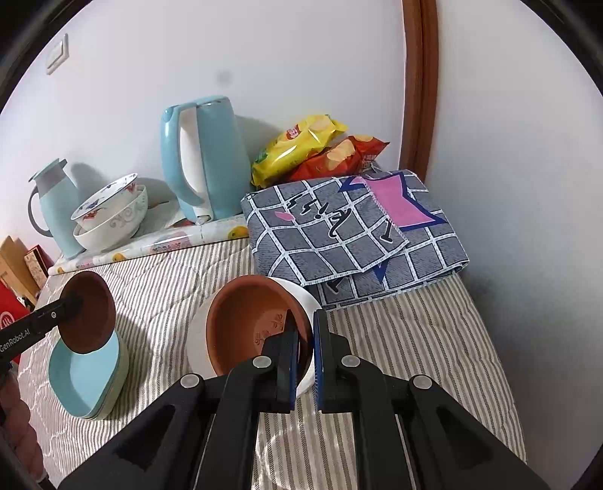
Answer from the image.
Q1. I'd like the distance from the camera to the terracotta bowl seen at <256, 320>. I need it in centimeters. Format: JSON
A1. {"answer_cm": 13.3}

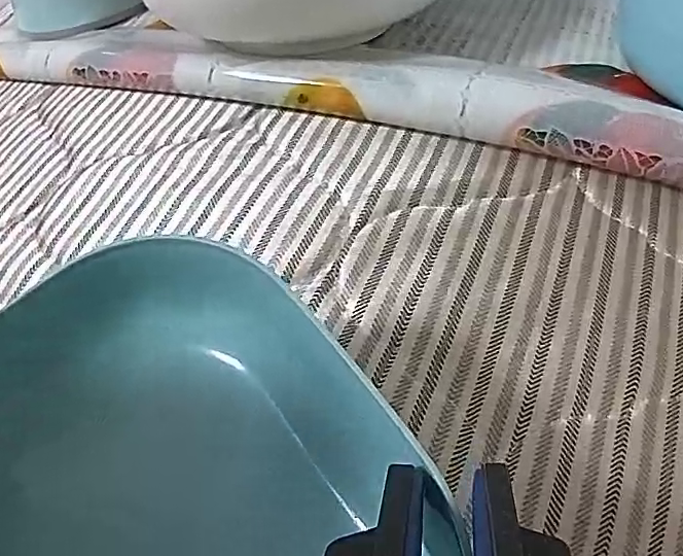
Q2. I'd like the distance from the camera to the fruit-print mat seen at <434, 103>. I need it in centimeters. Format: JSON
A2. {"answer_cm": 26.1}

